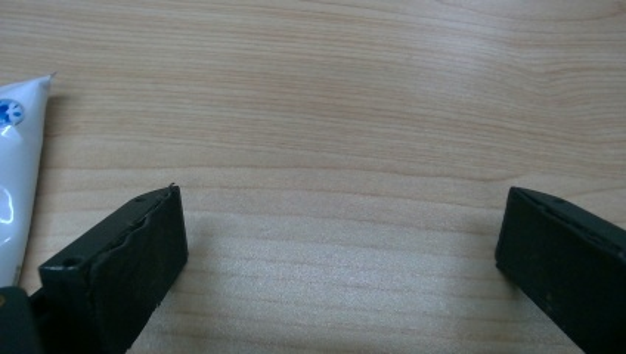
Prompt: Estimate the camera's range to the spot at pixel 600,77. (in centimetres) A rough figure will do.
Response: About 13 cm.

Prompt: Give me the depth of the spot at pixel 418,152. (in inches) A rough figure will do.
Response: About 4 in.

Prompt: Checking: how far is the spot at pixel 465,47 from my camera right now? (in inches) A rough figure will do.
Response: About 5 in.

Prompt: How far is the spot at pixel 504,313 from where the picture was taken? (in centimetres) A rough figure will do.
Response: About 9 cm.

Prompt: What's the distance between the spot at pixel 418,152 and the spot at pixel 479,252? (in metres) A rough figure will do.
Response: About 0.04 m.

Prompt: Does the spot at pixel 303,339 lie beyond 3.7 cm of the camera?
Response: Yes.

